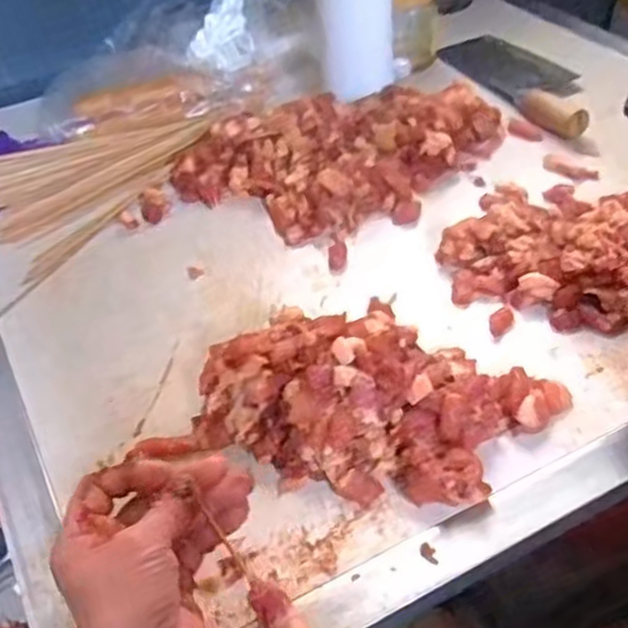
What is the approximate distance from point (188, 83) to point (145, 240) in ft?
0.744

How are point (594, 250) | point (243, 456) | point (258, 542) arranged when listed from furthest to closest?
1. point (594, 250)
2. point (243, 456)
3. point (258, 542)

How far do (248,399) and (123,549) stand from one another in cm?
17.2

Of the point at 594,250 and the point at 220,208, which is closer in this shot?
the point at 594,250

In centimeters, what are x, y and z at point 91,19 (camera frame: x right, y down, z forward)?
(-27.7, -36.4, 97.6)

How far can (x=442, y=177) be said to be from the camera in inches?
29.67

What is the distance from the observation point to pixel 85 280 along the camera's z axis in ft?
2.257

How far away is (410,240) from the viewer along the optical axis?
2.302 ft

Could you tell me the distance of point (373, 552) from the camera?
1.507 ft

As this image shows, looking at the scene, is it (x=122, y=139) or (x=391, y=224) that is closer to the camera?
(x=391, y=224)

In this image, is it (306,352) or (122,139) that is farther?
(122,139)

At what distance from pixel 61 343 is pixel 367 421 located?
291 mm

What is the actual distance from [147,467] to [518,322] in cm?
33.0

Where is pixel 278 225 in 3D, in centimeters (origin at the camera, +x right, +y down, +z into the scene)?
(-3.4, -8.2, 72.1)

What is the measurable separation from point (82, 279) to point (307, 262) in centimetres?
20.8

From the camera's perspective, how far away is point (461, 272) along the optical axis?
2.121 feet

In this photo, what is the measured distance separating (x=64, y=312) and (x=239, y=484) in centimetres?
31.8

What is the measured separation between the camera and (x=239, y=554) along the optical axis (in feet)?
1.514

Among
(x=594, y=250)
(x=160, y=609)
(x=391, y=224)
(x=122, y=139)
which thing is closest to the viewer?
(x=160, y=609)

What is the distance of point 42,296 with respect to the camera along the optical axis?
67.8 cm

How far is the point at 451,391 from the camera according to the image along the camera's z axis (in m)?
0.494

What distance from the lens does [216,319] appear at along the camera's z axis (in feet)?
2.086

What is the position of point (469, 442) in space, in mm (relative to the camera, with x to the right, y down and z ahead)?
(107, 89, 494)
